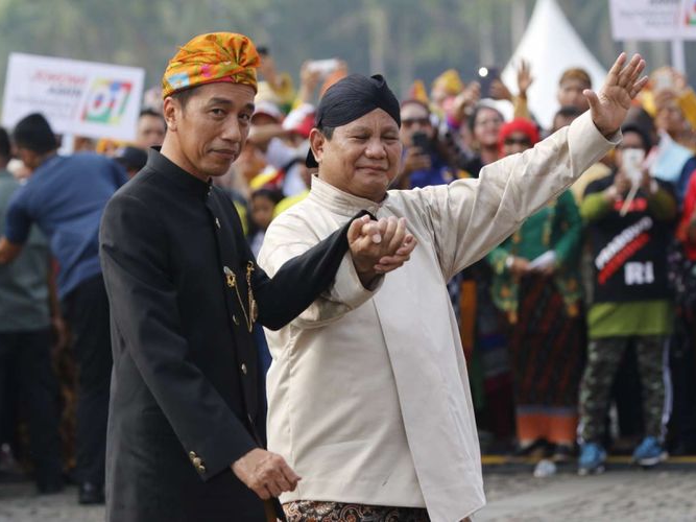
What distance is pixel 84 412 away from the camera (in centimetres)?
1881

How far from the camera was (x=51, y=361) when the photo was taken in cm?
2047

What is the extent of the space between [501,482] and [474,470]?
10.0 meters

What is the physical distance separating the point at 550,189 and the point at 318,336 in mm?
799

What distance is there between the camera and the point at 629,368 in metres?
19.9

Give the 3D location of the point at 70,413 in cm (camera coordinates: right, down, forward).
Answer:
(-183, 101, 2102)

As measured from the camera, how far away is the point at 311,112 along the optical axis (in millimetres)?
23933

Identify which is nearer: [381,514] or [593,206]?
[381,514]

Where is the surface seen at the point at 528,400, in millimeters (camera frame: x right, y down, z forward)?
(1127, 869, 19913)

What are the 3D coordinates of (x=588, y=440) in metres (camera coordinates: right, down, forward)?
(1.43, 1.07, 19.04)

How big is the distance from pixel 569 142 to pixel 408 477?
3.50ft

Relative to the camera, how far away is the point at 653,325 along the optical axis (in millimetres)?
18778

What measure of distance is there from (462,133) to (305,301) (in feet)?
46.7

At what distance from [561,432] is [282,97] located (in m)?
7.73

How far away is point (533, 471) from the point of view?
1954 cm

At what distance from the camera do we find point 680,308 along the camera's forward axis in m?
19.5

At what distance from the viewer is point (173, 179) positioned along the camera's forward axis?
8.16 m

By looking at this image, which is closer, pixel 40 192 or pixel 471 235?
pixel 471 235

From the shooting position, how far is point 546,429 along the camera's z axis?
1985 centimetres

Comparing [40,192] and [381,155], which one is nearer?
[381,155]

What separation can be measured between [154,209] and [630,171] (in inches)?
420
